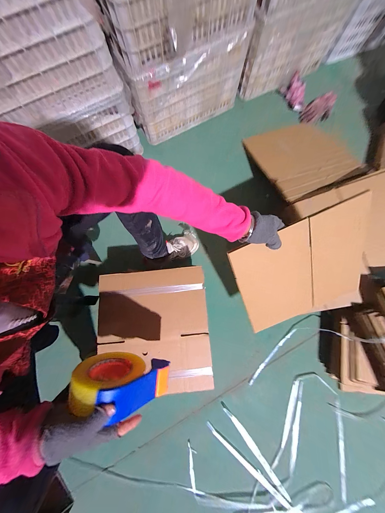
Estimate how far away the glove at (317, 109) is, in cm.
88.1
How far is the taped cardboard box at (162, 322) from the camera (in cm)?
52.6
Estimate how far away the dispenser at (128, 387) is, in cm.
34.6
